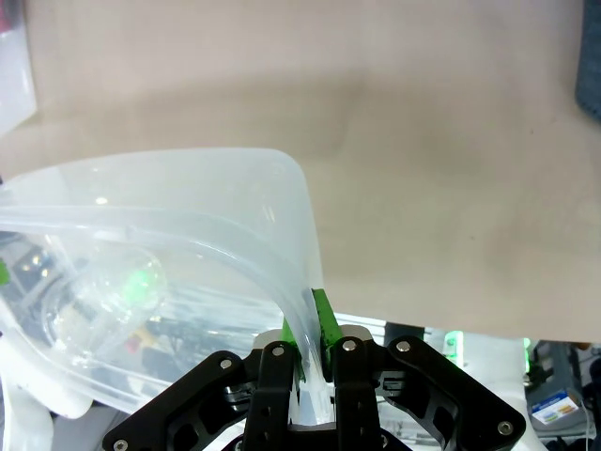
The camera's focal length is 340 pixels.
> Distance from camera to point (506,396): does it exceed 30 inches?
nope
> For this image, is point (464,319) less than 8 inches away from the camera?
nope
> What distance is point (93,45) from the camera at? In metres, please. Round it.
0.31 metres
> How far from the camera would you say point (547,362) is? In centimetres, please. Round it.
129 centimetres
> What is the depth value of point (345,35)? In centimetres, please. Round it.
26 centimetres
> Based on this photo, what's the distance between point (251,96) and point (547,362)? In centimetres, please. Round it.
178 centimetres
